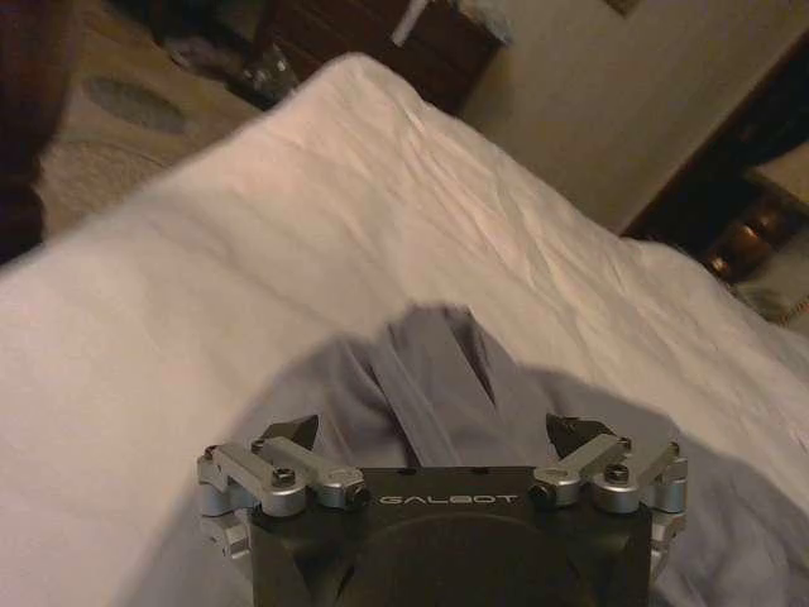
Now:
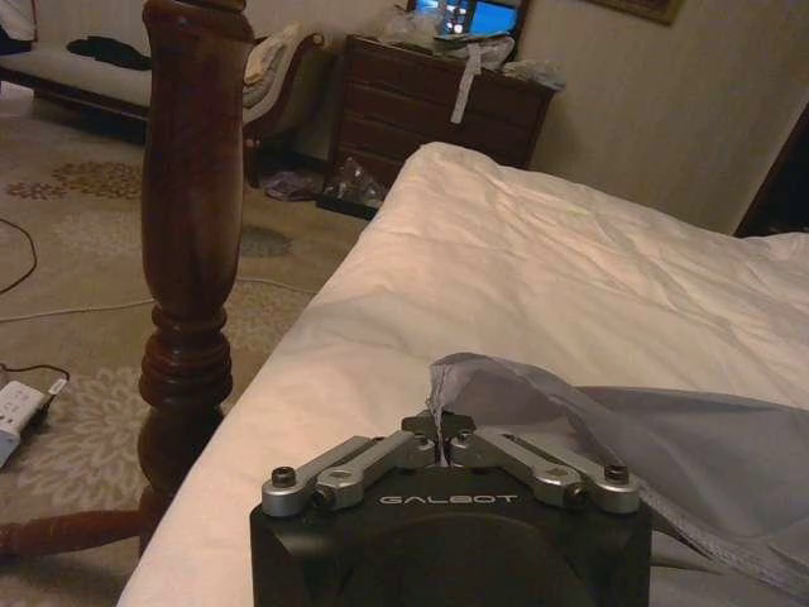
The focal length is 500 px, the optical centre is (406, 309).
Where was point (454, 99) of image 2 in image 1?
[399, 18]
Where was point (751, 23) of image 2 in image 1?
[690, 40]
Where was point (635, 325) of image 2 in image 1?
[487, 293]
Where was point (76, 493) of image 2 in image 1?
out of view
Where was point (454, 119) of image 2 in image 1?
[395, 39]
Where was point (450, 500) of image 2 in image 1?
on the gripper
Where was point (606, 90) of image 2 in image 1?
[550, 60]
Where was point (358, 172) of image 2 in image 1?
[281, 65]
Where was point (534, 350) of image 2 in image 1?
[376, 294]
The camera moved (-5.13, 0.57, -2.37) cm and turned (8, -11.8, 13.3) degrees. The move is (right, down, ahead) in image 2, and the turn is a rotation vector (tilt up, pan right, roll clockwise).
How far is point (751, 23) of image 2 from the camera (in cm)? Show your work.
In image 1: (690, 40)
Lens distortion: small
Without the rotation = (690, 40) rotated by (-8, 11.8, -13.3) degrees = (745, 23)
Shift in x = 745 - 751 = -6 px, too small to triangulate
Depth by eye ≈ 294.9 cm
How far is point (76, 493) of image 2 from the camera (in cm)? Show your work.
In image 1: out of view, so can't triangulate
Depth by eye ≈ 91.8 cm
